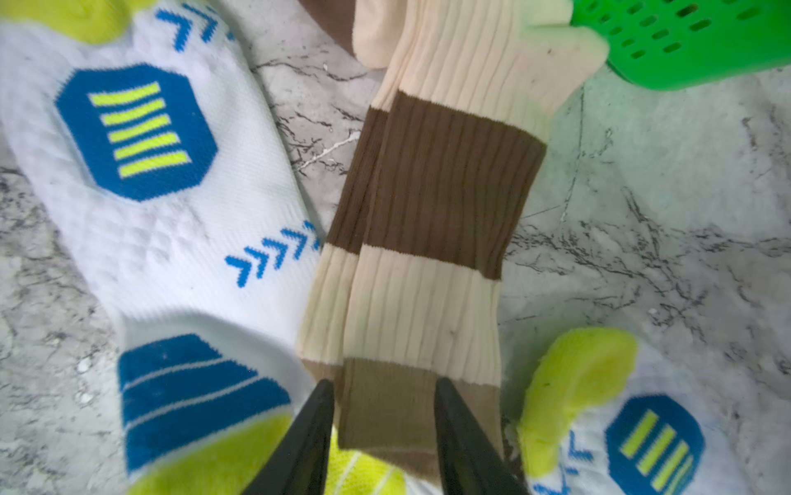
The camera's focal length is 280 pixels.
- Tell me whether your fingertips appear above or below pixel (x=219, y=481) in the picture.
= above
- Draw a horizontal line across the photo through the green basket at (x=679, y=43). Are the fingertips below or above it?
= below
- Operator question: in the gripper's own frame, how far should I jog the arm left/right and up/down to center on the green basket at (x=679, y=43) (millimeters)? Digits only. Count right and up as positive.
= (+116, +104)
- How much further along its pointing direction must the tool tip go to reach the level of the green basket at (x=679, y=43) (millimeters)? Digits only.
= 69
